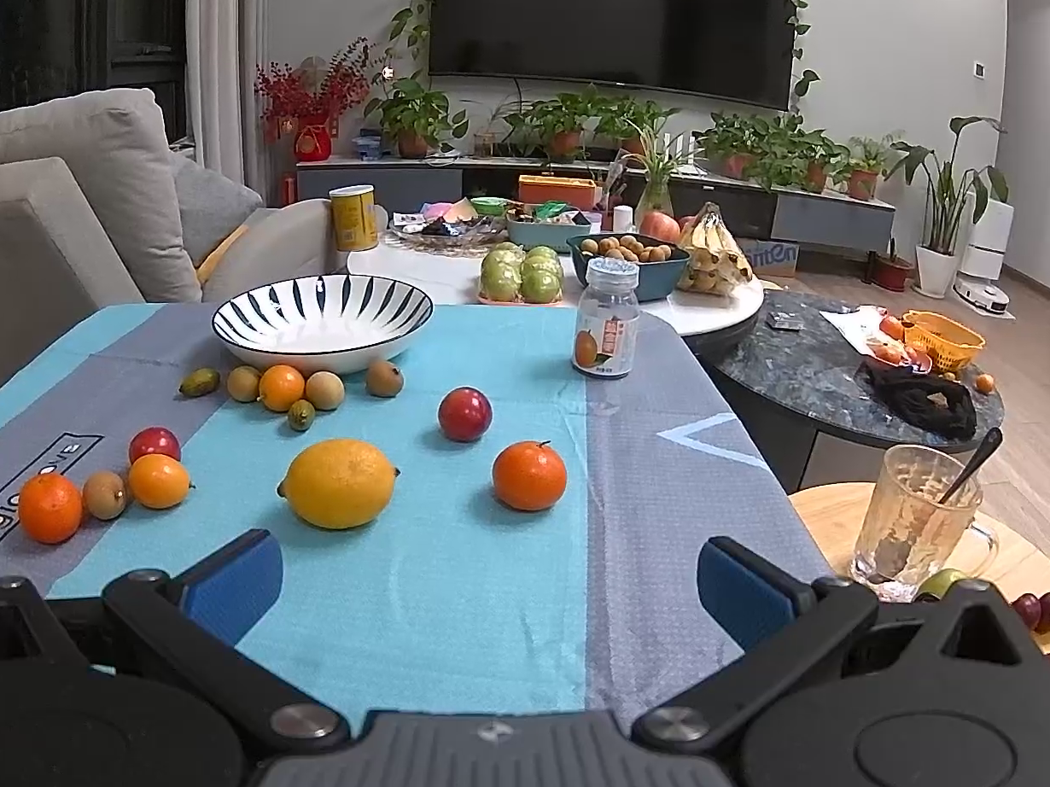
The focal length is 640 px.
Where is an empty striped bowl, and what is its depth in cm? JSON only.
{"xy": [323, 322], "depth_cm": 55.8}
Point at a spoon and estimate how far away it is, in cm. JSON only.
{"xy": [974, 463], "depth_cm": 37.9}
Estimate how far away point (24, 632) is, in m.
0.065
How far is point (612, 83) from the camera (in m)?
2.517
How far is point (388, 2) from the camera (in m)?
2.349
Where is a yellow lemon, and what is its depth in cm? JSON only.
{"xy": [339, 484], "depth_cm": 30.3}
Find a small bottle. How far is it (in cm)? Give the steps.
Location: (608, 330)
Edges: (599, 377), (617, 259)
Apparent span = sqrt((617 - 599)^2 + (377 - 259)^2) = 119 px
True span ≈ 9.2 cm
Depth = focal length * true span / apparent span = 640 * 9.2 / 119 = 49.5 cm
